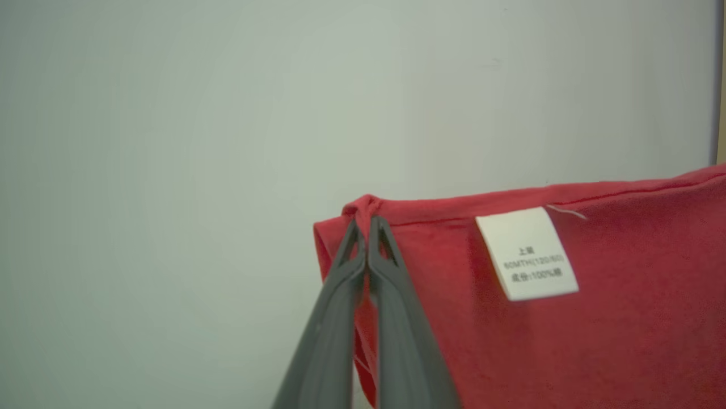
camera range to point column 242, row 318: 18.6 in
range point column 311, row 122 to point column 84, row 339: 19.8 in
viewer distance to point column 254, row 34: 18.9 in
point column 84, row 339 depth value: 16.0 in
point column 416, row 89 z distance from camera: 22.6 in
